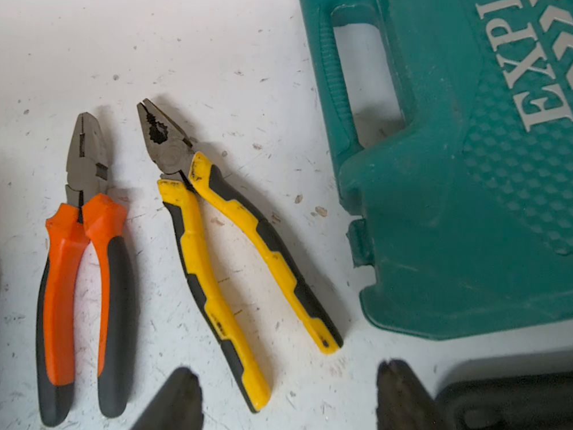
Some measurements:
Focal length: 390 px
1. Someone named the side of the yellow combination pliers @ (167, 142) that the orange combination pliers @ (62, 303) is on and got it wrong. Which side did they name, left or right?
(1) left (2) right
(2)
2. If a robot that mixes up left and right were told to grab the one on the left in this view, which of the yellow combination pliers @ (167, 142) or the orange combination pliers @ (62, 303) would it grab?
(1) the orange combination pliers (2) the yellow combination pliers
(2)
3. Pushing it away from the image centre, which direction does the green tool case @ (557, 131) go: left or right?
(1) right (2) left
(1)
